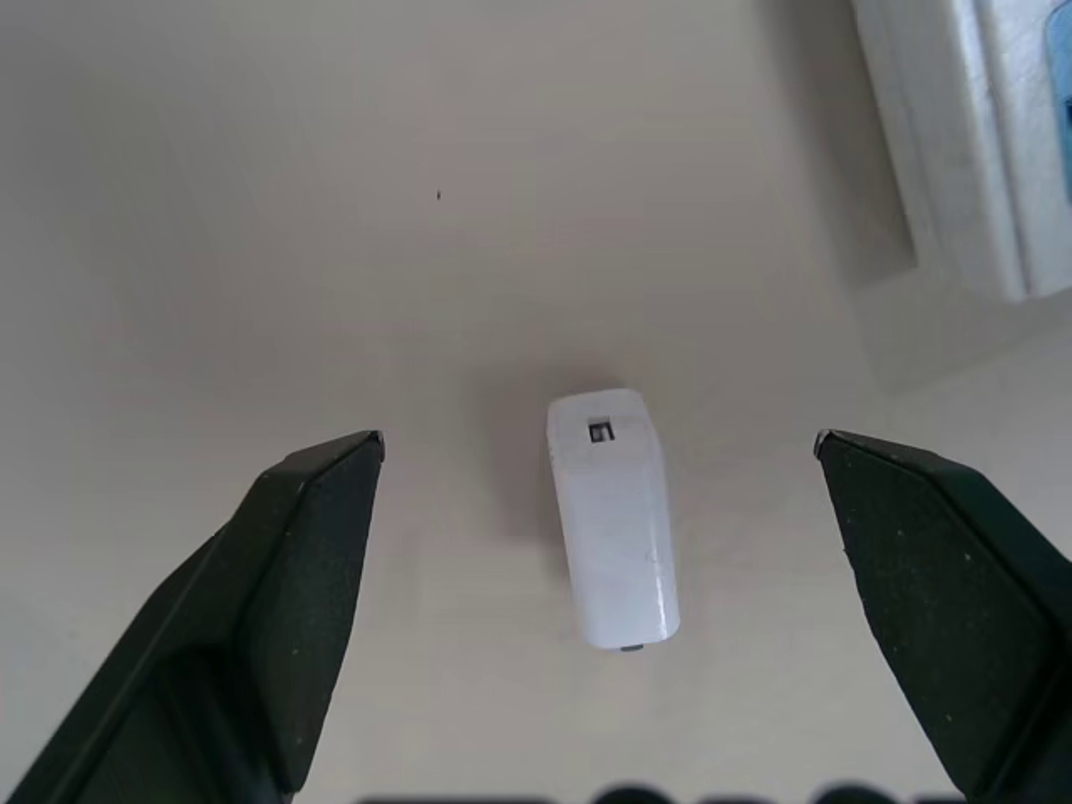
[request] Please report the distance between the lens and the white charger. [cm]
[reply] ~13.6 centimetres.
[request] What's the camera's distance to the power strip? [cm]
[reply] ~11.1 centimetres.
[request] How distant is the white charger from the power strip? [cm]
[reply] ~9.3 centimetres.
